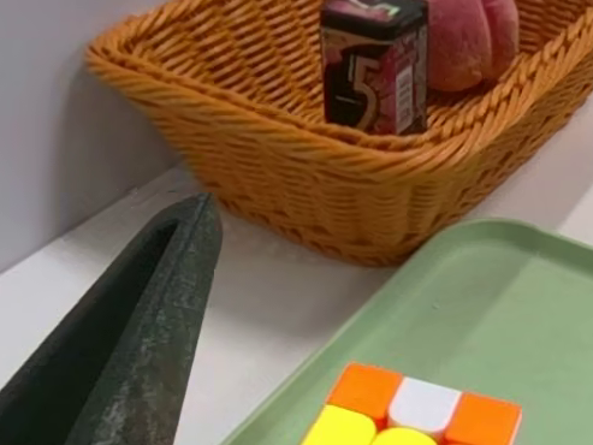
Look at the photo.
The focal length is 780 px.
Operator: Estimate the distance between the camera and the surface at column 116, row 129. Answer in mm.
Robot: 420 mm
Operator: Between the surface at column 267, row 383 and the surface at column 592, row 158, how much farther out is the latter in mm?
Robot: 91 mm
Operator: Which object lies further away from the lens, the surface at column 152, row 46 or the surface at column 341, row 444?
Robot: the surface at column 152, row 46
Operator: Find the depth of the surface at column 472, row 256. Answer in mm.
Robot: 354 mm
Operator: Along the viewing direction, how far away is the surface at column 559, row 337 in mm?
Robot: 308 mm
